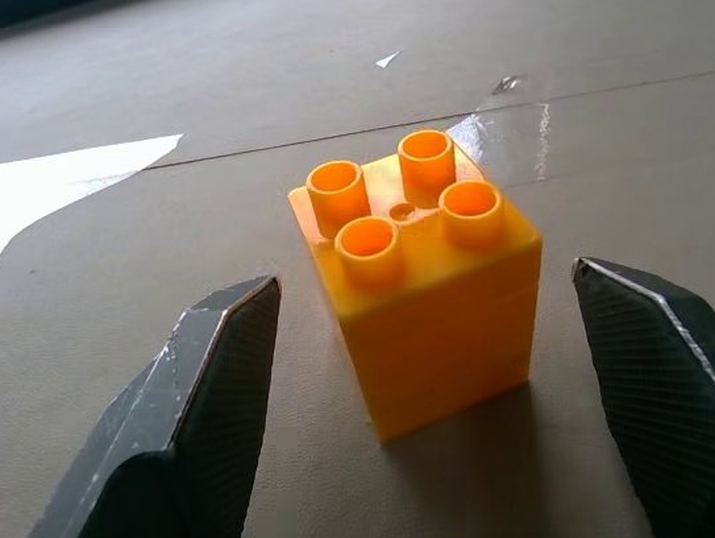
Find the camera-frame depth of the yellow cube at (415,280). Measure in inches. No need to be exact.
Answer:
3 in
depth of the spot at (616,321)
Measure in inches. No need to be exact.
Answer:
3 in
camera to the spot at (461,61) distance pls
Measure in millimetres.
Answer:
210 mm
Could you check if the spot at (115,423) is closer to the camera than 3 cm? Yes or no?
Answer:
No
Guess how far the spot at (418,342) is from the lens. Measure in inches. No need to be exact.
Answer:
3 in
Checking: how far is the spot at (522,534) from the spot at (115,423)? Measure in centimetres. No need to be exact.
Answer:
7 cm
